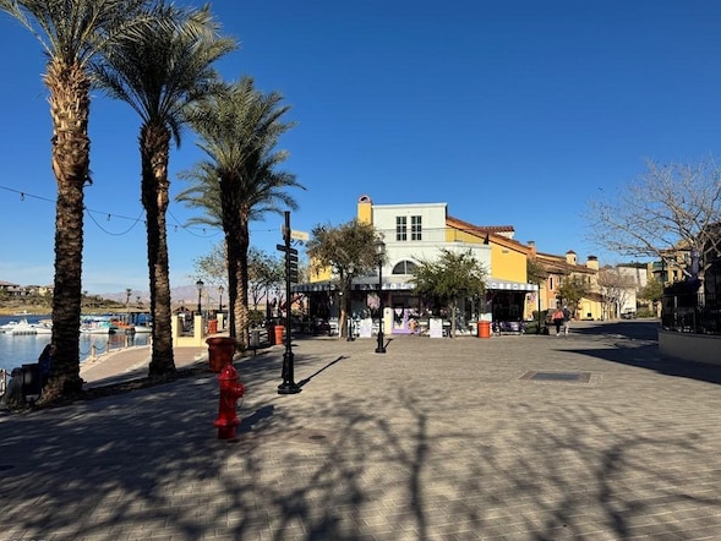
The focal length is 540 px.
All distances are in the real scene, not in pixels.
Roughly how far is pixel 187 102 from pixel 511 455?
13.4m

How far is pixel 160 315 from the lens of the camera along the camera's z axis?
14.2 meters

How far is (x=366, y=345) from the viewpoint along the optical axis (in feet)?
78.6

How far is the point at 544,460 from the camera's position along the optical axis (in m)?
6.03

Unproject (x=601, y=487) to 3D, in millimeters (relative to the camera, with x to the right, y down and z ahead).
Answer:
(2304, 2076, 5130)

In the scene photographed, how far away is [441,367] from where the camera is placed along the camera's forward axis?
1532 centimetres

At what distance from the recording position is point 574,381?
1228 cm

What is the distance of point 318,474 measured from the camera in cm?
569

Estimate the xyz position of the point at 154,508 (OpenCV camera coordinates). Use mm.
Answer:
(-1834, 2124, 4795)

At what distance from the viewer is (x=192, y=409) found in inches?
378

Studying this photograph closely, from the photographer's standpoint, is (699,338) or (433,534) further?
(699,338)

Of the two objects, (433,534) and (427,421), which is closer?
(433,534)

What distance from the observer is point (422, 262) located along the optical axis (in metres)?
29.6

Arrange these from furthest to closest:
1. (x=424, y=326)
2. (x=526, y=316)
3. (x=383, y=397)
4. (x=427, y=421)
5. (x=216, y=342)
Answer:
(x=526, y=316) → (x=424, y=326) → (x=216, y=342) → (x=383, y=397) → (x=427, y=421)

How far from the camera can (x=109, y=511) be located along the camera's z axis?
4.74m

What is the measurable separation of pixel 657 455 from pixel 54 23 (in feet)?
41.9

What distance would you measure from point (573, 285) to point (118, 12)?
55179 millimetres

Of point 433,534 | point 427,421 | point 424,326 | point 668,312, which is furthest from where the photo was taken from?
point 424,326

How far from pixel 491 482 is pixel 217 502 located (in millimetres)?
2643

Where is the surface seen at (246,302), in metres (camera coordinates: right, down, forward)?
(-4.45, 1.27, 21.01)

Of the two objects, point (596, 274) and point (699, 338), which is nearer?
point (699, 338)

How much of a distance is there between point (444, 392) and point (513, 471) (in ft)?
17.4

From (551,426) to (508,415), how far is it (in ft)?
2.98
